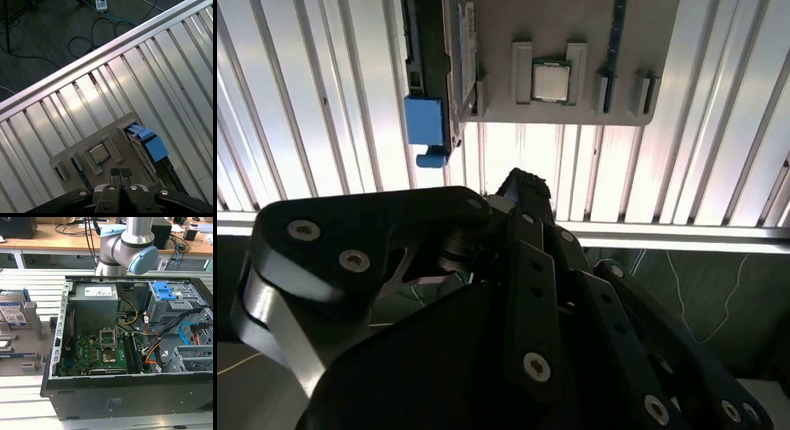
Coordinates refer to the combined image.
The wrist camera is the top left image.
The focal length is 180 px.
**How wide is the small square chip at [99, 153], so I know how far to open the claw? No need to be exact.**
Roughly 3 cm

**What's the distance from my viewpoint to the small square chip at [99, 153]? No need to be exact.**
Roughly 36 cm

